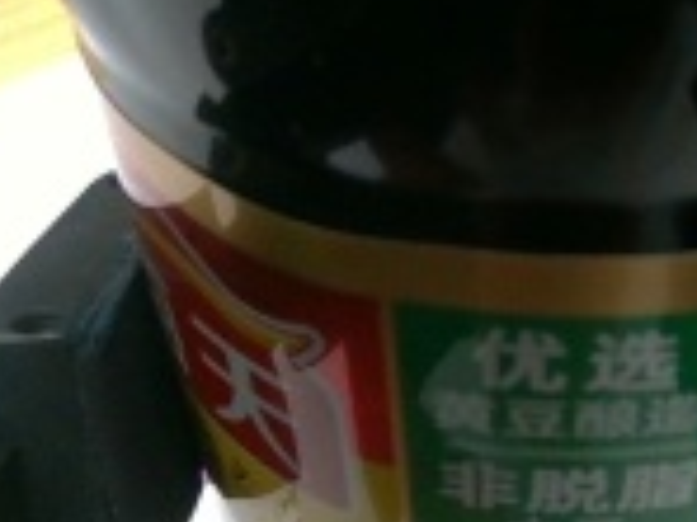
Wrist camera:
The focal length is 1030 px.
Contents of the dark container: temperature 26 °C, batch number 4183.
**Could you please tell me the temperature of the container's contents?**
It is 26 °C.

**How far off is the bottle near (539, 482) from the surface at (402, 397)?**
roughly 11 mm

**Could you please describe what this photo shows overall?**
This is a close, slightly blurry view of a dark, glossy container with a colourful label carrying Chinese characters. A dark gripper part sits at the left edge, next to the container. The background at the upper left is bright and washed out.

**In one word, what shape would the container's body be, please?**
Cylindrical

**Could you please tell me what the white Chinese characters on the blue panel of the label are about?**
The panel with those white characters is actually green, and its text mentions soybean brewing.

